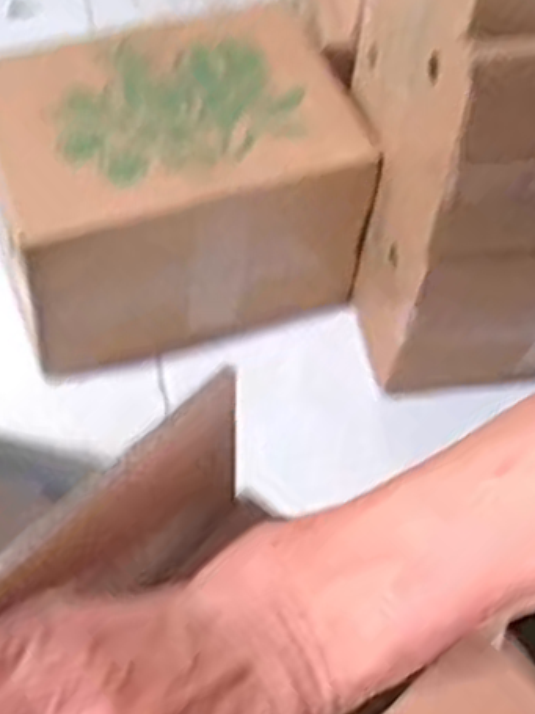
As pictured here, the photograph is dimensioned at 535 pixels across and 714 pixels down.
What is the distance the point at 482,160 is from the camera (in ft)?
2.27

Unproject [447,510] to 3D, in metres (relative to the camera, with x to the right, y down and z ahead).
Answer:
(0.054, 0.046, 0.314)

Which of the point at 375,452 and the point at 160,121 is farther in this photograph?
the point at 375,452

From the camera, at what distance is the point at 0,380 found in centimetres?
87.9

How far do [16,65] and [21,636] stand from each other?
67.5 cm

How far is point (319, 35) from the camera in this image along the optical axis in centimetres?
93.8

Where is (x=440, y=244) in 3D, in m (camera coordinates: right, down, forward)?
(0.127, -0.083, 0.767)

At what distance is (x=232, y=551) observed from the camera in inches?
13.02

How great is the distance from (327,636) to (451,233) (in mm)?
494

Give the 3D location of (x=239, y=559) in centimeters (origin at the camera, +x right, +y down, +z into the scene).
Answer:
(-0.9, 6.4, 32.7)

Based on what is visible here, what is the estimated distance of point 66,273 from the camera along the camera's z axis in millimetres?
788

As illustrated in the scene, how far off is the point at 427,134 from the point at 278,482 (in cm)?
34.9

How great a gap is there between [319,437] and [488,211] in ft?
0.92

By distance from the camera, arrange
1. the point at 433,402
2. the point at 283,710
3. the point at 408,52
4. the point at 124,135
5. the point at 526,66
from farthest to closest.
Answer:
the point at 433,402 > the point at 124,135 > the point at 408,52 > the point at 526,66 > the point at 283,710

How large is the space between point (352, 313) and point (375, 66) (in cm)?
22.9

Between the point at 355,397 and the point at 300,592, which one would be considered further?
the point at 355,397

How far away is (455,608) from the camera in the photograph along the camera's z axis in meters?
0.31

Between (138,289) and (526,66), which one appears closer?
(526,66)

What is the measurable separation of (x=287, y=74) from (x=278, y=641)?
65.0 centimetres

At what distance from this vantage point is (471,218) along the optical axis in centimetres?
75.2

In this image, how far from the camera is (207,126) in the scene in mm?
814

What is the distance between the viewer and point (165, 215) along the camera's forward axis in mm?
795

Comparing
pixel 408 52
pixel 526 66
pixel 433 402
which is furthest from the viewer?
pixel 433 402
